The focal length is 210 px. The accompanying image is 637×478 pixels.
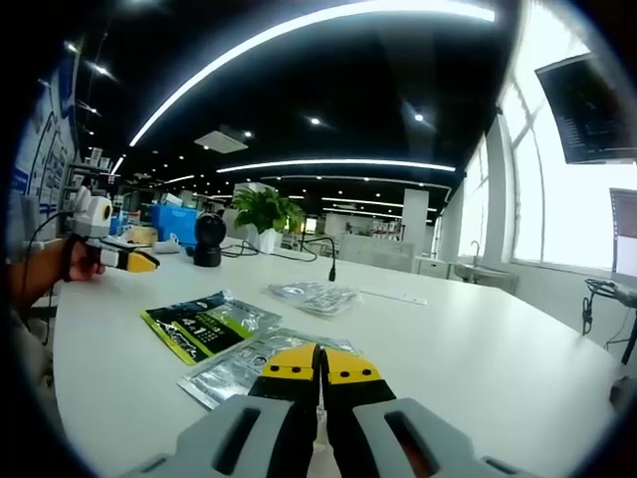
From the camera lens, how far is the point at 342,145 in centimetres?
378.4

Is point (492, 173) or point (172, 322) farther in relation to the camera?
point (492, 173)

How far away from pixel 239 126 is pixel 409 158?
11.186 ft

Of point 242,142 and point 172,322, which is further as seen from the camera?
point 242,142

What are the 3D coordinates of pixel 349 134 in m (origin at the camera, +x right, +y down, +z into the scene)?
(0.359, -1.967, 3.377)

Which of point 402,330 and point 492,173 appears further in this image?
point 492,173

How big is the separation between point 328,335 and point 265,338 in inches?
3.27

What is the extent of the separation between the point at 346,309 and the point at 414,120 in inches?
128.30

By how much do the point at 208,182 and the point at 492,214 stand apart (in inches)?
269.14

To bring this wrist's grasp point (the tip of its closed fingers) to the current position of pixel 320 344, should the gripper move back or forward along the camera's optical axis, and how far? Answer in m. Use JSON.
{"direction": "forward", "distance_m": 0.099}

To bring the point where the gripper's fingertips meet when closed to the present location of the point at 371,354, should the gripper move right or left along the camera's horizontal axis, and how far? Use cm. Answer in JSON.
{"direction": "right", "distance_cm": 3.7}

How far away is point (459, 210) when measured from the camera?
4.02 m

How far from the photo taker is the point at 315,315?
31.8 cm

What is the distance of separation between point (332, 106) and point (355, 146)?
121.2 centimetres

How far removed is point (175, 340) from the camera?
0.15 metres

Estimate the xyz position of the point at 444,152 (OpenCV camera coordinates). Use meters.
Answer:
(2.120, -1.713, 3.209)

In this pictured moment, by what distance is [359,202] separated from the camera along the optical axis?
5.34 metres

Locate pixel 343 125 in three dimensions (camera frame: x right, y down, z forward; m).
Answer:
(0.239, -2.005, 3.128)

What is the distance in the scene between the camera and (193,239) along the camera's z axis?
2.296 feet

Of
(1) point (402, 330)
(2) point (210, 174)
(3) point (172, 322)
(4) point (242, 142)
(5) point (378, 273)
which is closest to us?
(3) point (172, 322)

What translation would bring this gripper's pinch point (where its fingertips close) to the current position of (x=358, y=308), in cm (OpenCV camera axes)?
(4.3, 6.2, 25.2)

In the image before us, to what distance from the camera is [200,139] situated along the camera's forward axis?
3338 mm

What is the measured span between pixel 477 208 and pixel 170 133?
21.005 feet

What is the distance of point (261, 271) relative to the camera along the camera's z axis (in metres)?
0.56

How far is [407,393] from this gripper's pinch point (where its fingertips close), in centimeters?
9.8

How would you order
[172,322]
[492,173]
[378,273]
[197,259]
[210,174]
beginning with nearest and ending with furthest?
[172,322], [197,259], [378,273], [492,173], [210,174]

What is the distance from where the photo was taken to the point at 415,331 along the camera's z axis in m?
0.29
